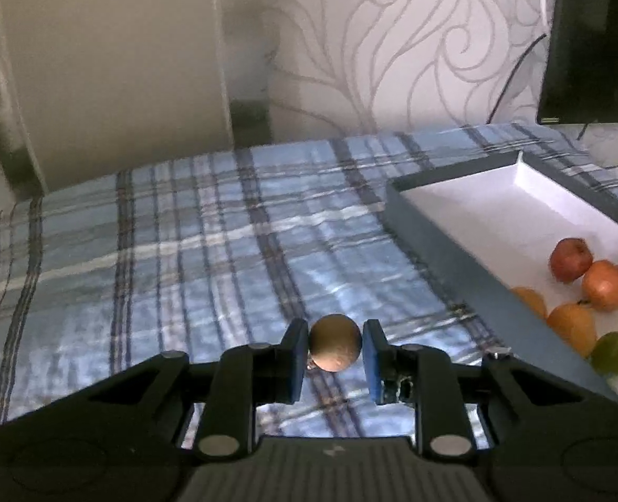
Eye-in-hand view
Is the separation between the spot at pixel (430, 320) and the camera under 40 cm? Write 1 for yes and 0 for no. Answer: 1
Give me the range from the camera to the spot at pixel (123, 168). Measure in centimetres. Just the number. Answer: 48.7
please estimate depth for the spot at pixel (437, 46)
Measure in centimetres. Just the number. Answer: 53.3
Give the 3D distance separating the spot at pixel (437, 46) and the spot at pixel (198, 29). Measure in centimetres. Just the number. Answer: 36.4
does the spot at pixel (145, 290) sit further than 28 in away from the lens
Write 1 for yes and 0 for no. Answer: 0
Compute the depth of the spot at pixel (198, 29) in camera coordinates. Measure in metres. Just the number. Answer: 0.405
